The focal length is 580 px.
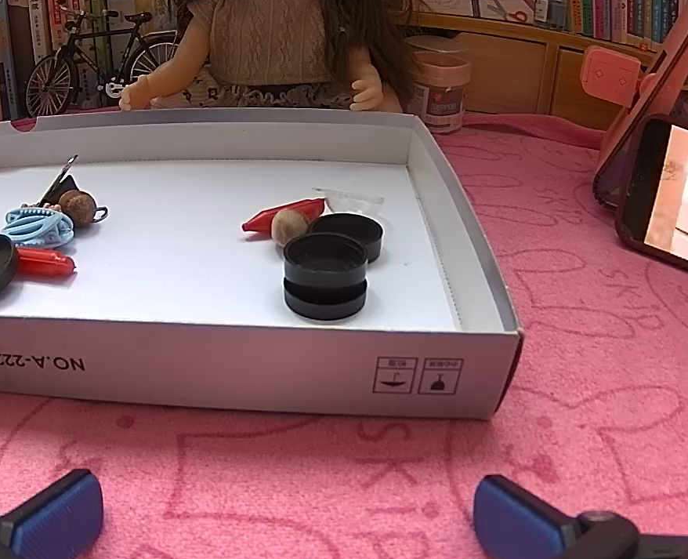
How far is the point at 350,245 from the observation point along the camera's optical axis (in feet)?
0.791

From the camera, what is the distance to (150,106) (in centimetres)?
37.8

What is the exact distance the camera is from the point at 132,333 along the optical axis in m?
0.162

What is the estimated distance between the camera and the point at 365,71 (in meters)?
0.384

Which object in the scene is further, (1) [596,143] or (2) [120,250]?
(1) [596,143]

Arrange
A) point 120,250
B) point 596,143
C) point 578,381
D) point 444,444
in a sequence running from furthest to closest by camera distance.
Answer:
1. point 596,143
2. point 120,250
3. point 578,381
4. point 444,444

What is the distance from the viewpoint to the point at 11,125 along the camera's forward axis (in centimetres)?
34.6

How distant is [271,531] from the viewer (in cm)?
14.5

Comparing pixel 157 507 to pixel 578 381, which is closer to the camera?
pixel 157 507

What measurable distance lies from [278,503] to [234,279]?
0.382 ft

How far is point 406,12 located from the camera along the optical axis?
1.353 feet

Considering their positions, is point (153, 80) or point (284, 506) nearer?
point (284, 506)

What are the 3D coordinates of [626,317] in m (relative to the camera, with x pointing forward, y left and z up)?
(0.246, -0.130, -0.015)

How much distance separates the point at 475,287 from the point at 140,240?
15.8 cm

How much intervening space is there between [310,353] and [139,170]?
23.0 centimetres

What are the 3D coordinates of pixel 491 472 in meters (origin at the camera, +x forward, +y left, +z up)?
(0.168, -0.046, -0.058)

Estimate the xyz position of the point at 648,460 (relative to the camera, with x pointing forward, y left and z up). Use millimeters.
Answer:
(173, -105, -58)

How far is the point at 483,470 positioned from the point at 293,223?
0.143 meters

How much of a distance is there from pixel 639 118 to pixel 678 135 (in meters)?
0.026

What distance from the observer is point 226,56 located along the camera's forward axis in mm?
402

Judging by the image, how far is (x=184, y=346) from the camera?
0.542 ft

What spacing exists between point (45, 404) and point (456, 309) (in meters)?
0.161

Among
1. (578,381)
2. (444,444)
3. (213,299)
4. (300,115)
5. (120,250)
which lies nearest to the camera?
(444,444)
